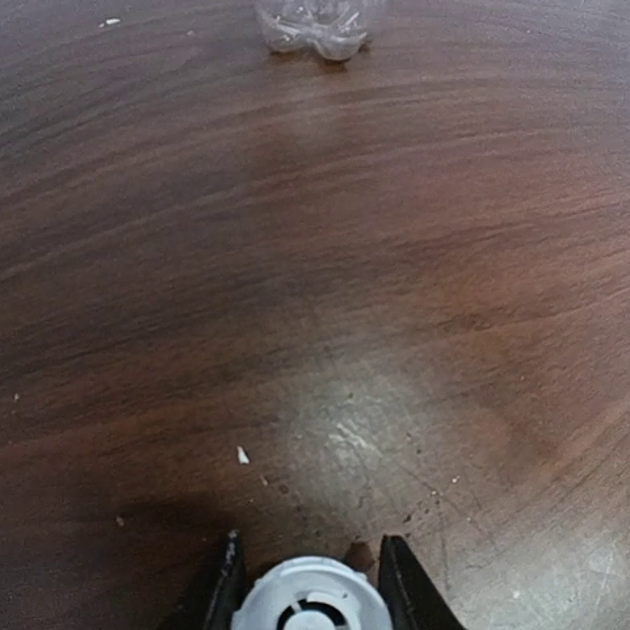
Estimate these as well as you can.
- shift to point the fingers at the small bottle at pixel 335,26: Right: 11 mm, up: 144 mm.
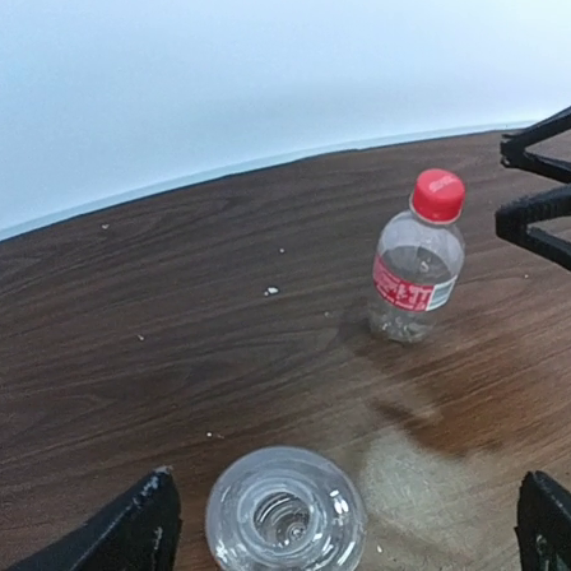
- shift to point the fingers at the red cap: Right: 52 mm, up: 31 mm.
